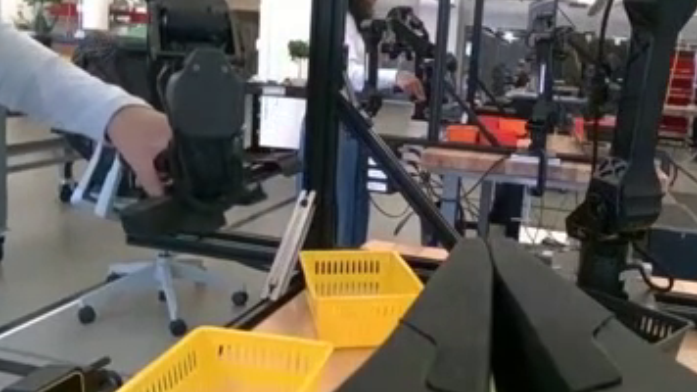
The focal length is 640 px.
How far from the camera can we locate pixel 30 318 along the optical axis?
2.468m

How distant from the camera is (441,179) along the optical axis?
2.246m

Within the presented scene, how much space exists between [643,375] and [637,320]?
0.617 metres

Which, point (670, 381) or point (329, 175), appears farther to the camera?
point (329, 175)

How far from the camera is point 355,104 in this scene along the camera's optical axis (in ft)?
2.624

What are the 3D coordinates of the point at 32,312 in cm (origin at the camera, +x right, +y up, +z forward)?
(-116.0, -42.8, 252.2)

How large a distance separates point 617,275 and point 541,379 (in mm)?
720

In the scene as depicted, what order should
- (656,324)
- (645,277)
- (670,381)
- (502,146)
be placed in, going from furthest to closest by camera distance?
(502,146) → (645,277) → (656,324) → (670,381)

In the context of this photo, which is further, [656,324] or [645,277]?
[645,277]

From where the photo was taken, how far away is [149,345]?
2.326 meters

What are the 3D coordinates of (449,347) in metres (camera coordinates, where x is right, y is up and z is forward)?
(0.011, -0.016, 0.067)

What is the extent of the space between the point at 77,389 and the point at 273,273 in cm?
32.8

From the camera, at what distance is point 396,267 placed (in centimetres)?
72.0

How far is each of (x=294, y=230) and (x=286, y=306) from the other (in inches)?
4.53

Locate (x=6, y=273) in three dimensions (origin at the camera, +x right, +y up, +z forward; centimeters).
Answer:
(-141.8, -32.0, 285.6)

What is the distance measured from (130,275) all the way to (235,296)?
455 mm

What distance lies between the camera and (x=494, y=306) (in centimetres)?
7.9

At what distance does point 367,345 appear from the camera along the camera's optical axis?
2.065 ft

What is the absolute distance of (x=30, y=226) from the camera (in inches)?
135.89

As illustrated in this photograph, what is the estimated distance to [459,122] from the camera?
2.414m

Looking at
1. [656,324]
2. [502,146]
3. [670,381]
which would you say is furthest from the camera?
[502,146]

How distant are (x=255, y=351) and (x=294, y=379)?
3.9 cm
